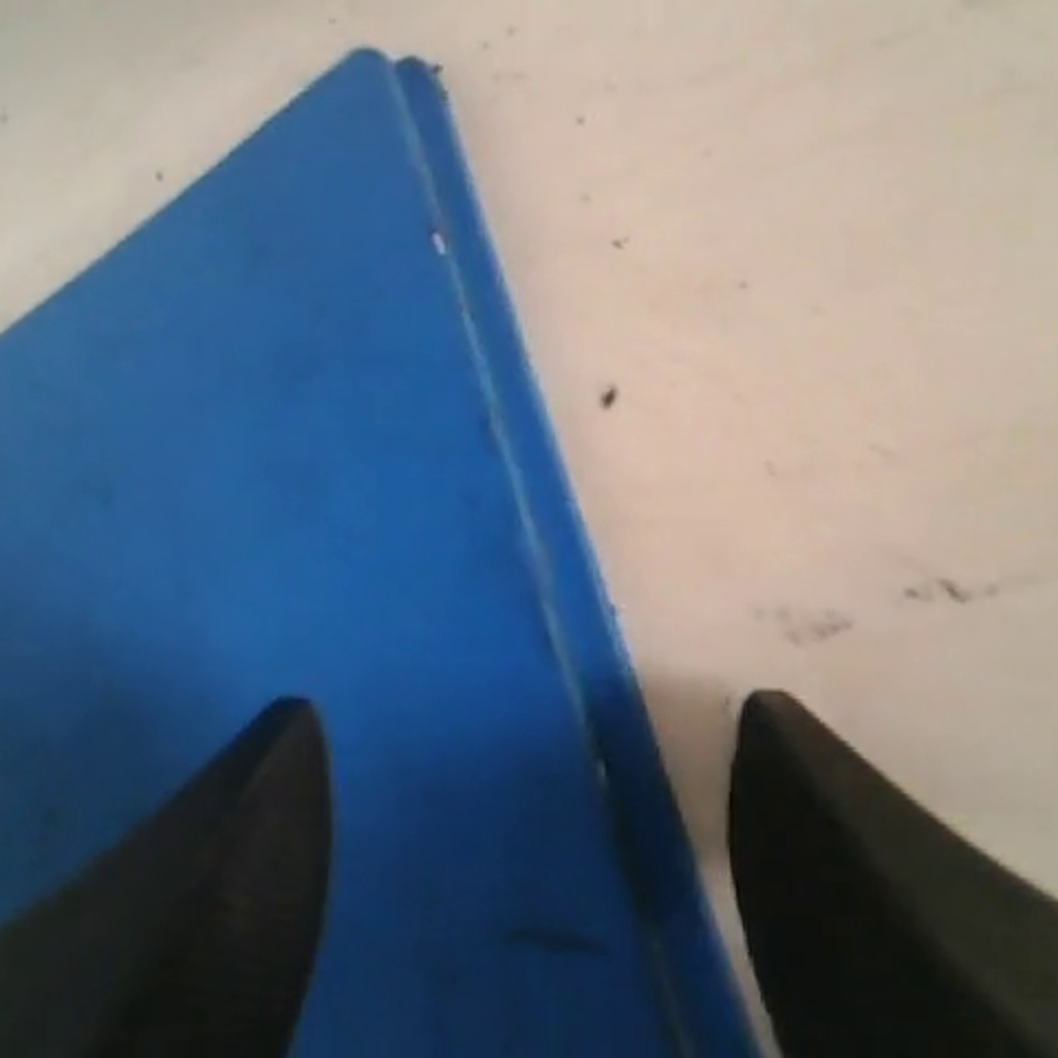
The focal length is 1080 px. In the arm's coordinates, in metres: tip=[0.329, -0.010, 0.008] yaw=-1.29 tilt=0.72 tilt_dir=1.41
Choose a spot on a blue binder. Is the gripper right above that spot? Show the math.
Blue binder: pixel (256, 574)
Spot straight below the gripper: (595, 744)
Gap right in the image ≈ -0.062 m
Gap up in the image ≈ 0.014 m
Image right, in the arm's axes = (cos(yaw), sin(yaw)) = (cos(-1.29), sin(-1.29)) = (0.277, -0.961)
Image up, in the arm's axes = (-sin(yaw), cos(yaw)) = (0.961, 0.277)
Move = gap right · image right + gap up · image up = -0.062 · (0.277, -0.961) + 0.014 · (0.961, 0.277) = (-0.004, 0.063) m
New position = tip + move = (0.329, -0.010) + (-0.004, 0.063) = (0.325, 0.053) m
Length of the move = √((-0.004)² + 0.063²) = 0.063 m
Lined up (within 0.02 m)? 0.063 ≥ 0.02, so no
